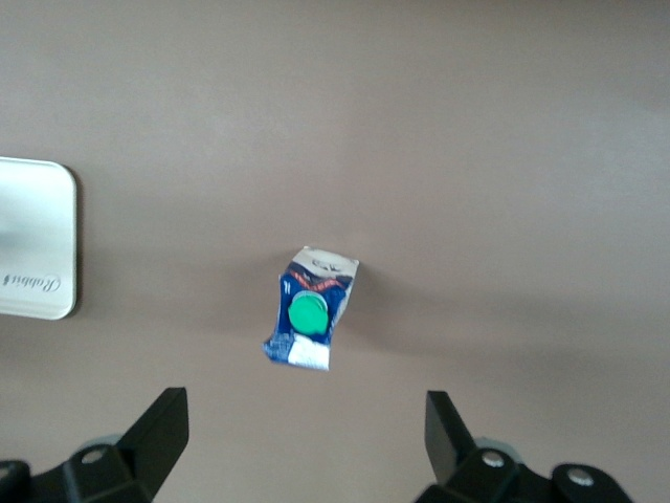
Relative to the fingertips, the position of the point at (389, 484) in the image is lower.
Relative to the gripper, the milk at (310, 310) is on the left.
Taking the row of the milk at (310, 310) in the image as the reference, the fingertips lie below it.
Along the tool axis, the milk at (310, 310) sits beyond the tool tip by 171 millimeters.
